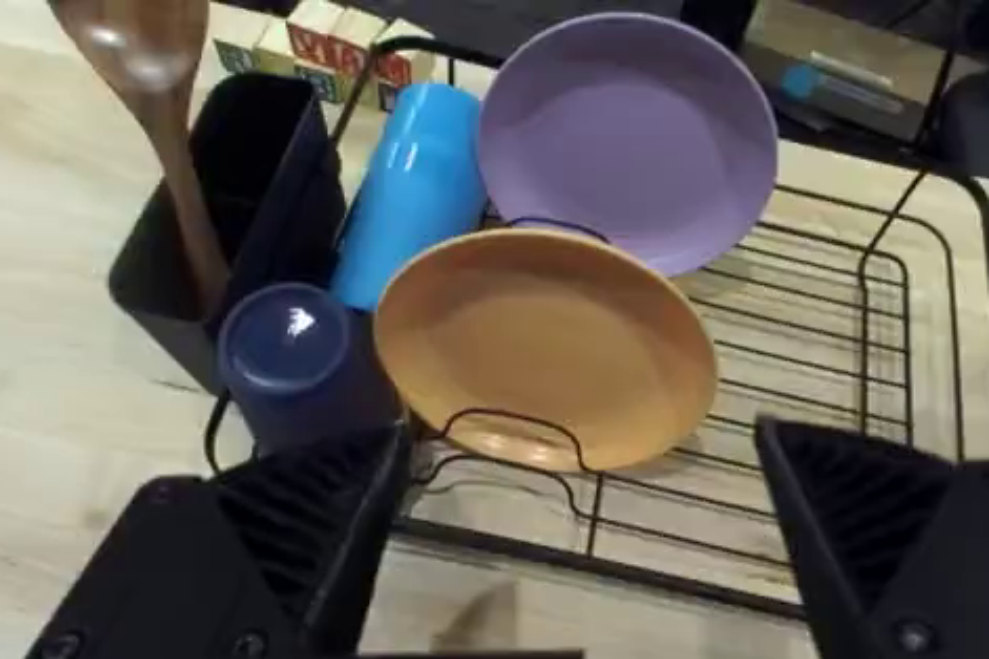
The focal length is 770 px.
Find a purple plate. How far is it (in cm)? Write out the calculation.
Position in the image: (626, 122)
Opposite edges: (492, 85), (773, 184)
Apparent size = √((773 - 492)² + (184 - 85)²) = 298 px
Physical size ≈ 17.1 cm
Depth = focal length · physical size / apparent size = 770 · 17.1 / 298 = 44.2 cm
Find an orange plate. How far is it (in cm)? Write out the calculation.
Position in the image: (532, 326)
Opposite edges: (382, 299), (715, 386)
Apparent size = √((715 - 382)² + (386 - 299)²) = 344 px
Physical size ≈ 17.1 cm
Depth = focal length · physical size / apparent size = 770 · 17.1 / 344 = 38.3 cm
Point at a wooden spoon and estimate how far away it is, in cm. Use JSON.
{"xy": [135, 38], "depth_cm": 34.2}
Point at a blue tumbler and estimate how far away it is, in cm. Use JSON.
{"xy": [421, 200], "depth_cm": 43.7}
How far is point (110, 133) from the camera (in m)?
0.534
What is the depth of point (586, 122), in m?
0.454
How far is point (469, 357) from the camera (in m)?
0.417
